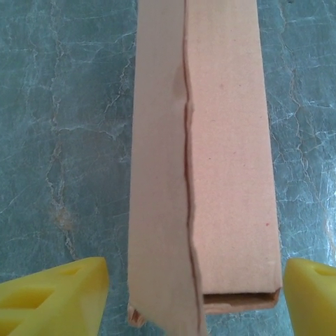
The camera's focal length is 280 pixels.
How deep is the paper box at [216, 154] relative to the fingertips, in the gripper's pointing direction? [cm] 1.7
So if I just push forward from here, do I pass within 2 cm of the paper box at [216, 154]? No
